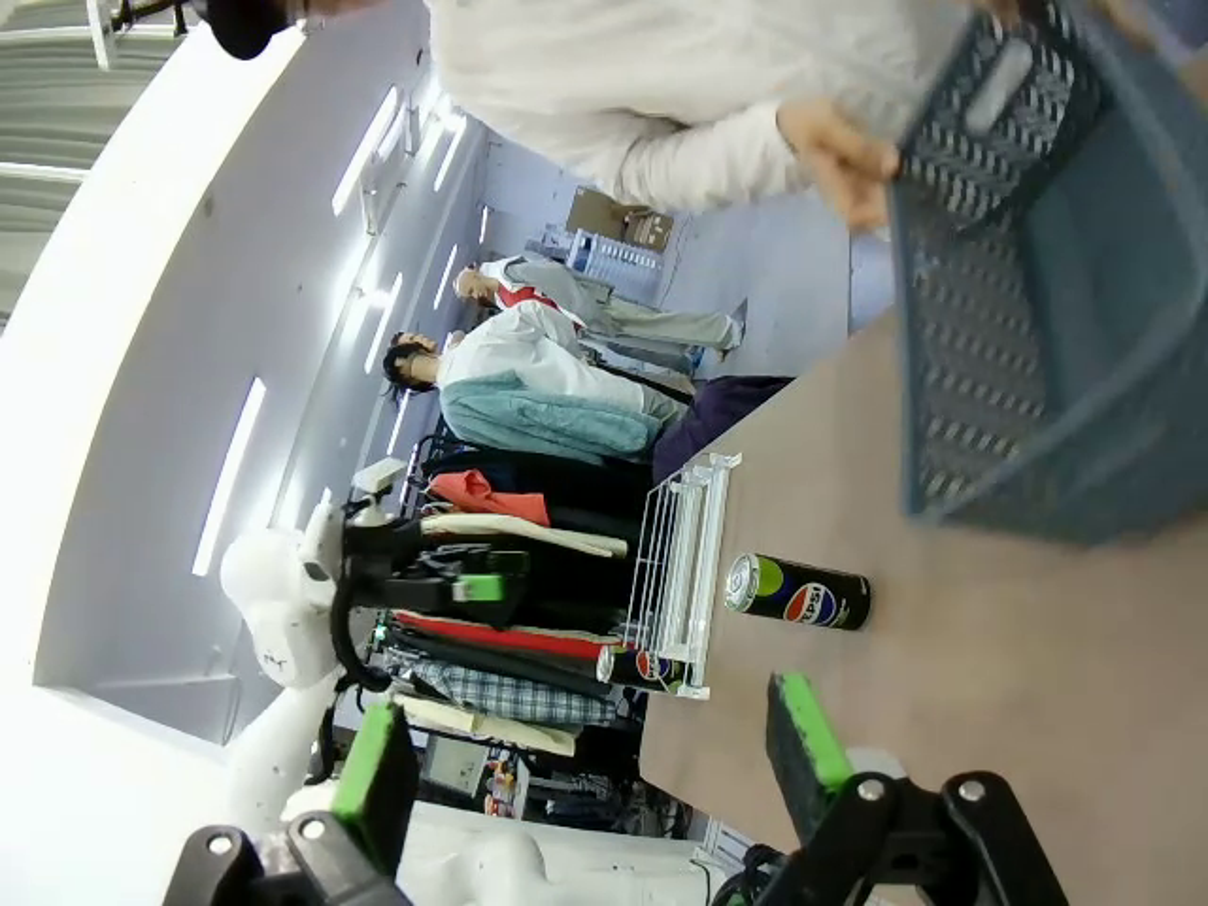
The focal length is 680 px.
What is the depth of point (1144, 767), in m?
0.280
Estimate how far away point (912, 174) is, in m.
0.514
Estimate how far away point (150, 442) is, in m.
2.521
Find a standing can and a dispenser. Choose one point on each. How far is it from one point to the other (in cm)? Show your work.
Standing can: at (803, 595), depth: about 60.0 cm
Dispenser: at (680, 548), depth: about 116.7 cm
Difference across the image: about 5.6 cm
Depth difference = 116.7 - 60.0 = 56.7 cm
Straight-line distance = sqrt(difference across the image^2 + depth difference^2) = sqrt(5.6^2 + 56.7^2) = 57.0 cm
